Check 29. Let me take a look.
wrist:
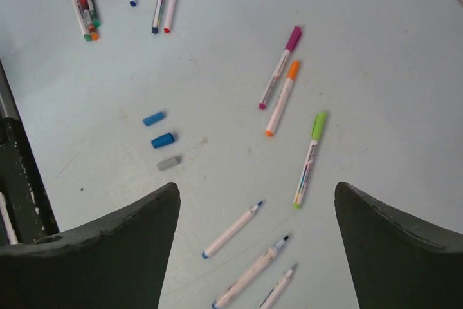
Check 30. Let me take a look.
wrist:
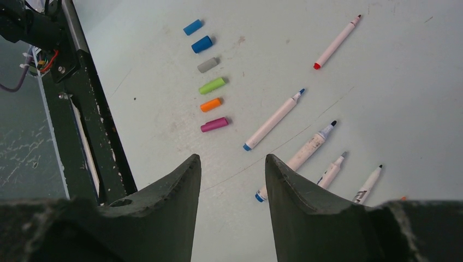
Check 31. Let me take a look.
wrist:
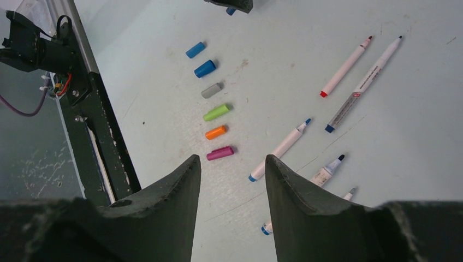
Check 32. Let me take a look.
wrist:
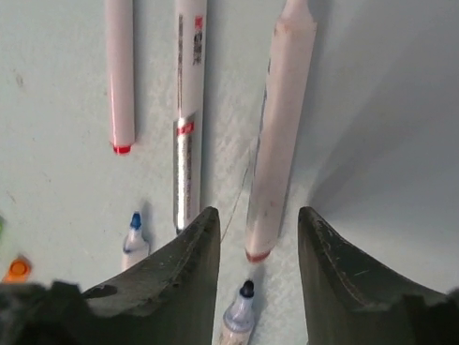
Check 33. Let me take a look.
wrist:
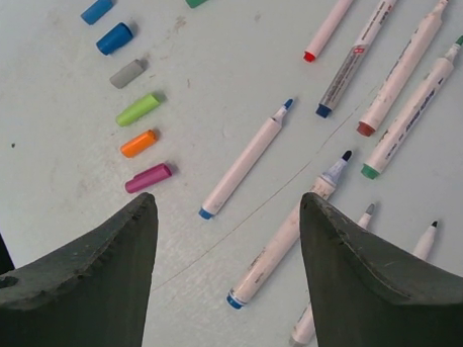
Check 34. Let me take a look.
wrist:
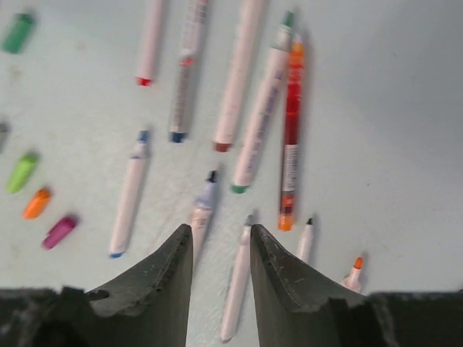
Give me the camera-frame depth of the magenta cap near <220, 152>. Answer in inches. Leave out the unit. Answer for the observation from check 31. 13.3
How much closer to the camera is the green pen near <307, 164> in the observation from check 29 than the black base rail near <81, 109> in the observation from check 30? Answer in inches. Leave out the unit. 2.5
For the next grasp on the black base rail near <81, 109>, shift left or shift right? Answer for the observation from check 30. left
